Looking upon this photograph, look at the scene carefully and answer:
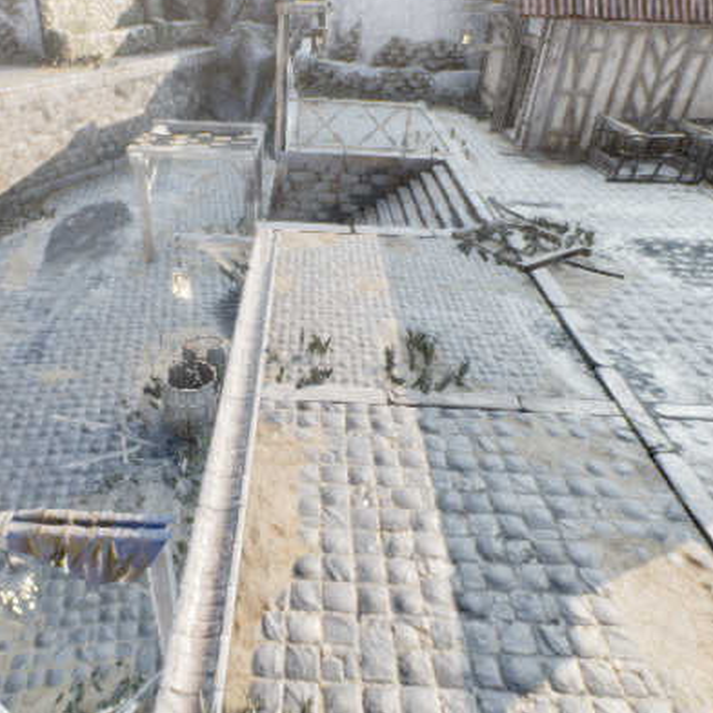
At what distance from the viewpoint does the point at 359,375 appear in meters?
6.72

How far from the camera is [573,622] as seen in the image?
4.42 metres

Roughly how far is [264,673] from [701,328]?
288 inches

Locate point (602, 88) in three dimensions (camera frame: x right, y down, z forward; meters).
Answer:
(5.53, -6.13, 14.18)

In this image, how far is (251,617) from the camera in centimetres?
410

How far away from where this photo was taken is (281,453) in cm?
549

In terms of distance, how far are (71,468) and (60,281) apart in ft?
23.1

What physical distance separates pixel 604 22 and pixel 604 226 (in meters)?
5.33

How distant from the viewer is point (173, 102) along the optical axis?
24.3 metres

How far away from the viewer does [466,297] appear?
855 cm

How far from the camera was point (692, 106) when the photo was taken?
14.6 m

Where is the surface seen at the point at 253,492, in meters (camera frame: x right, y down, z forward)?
(-0.93, 1.20, 5.06)

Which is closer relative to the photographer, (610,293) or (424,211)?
(610,293)

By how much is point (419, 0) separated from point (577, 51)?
23.1 feet

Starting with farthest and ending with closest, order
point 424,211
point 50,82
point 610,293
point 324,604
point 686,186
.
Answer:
point 50,82
point 686,186
point 424,211
point 610,293
point 324,604

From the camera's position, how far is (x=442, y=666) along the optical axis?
4.01 meters

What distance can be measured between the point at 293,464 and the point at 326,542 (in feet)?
2.99

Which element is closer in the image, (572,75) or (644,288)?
(644,288)

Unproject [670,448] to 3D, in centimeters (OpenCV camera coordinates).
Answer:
(303, 91, 611)

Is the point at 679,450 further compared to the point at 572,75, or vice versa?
the point at 572,75

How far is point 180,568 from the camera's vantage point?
7.90 meters

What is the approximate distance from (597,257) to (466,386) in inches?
184

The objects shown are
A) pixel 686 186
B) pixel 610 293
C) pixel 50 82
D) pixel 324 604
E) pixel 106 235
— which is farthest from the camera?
pixel 50 82
